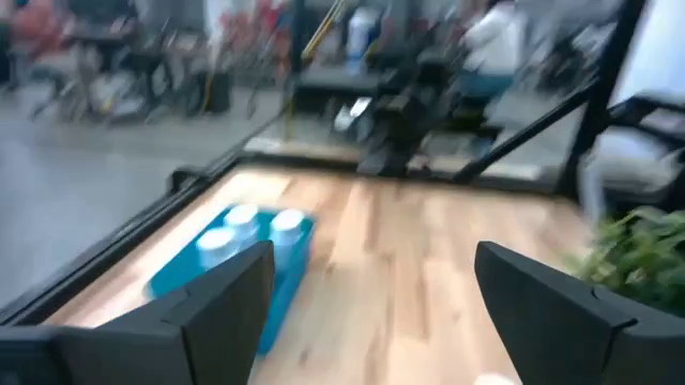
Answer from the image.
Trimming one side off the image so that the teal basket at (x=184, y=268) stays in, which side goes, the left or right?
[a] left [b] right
[b]
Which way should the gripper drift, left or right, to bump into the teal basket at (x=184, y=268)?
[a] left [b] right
[a]
